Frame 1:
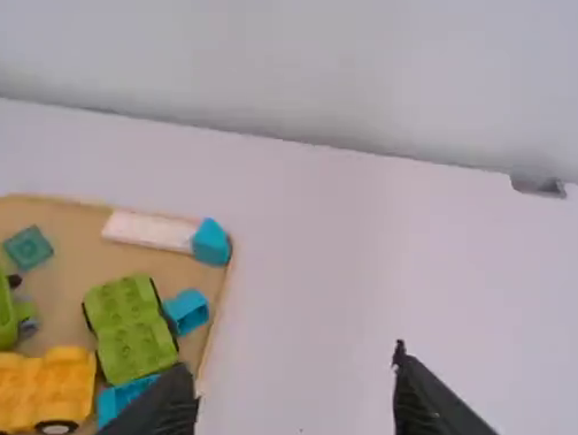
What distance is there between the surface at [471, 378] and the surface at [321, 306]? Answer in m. 0.15 m
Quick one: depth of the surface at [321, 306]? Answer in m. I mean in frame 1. 0.42 m
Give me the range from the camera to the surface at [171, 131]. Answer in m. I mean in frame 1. 0.57 m
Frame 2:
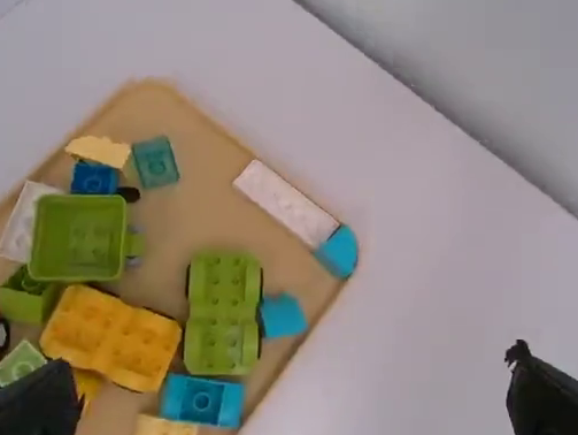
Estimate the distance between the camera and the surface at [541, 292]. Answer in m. 0.43 m
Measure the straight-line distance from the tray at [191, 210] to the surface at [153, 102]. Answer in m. 0.11 m
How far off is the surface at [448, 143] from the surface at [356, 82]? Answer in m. 0.11 m
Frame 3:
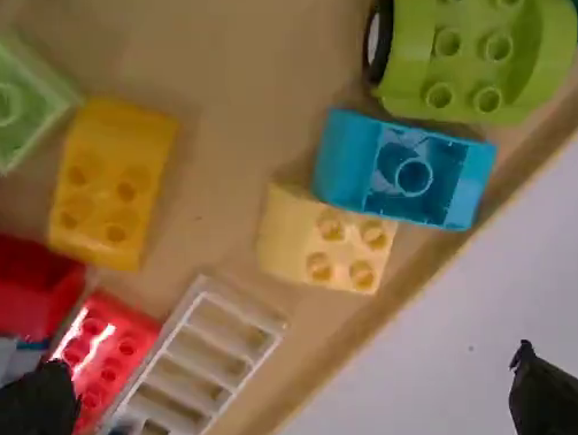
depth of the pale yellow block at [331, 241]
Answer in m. 0.16 m
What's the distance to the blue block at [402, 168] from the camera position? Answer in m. 0.16 m
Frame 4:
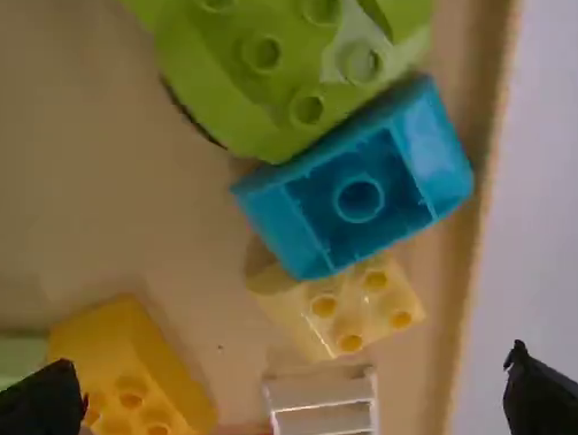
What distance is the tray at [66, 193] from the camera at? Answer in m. 0.14 m
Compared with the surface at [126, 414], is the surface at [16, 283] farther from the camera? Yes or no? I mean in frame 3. no
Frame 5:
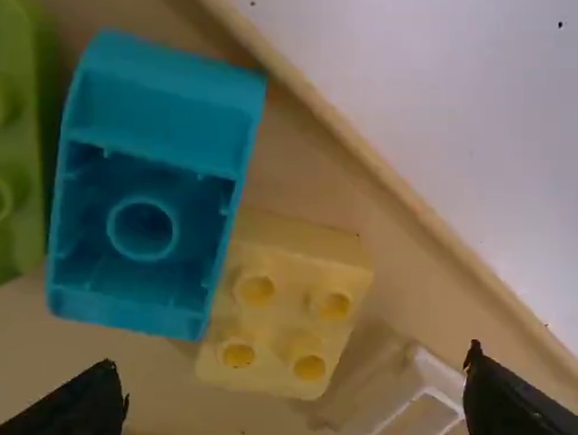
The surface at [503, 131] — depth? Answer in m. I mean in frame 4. 0.13 m
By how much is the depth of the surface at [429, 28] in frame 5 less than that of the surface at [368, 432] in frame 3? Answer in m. 0.12 m
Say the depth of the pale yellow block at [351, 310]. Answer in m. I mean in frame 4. 0.13 m
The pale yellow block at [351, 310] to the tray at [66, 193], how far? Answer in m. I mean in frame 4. 0.09 m
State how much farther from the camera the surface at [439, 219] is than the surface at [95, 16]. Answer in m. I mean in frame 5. 0.03 m
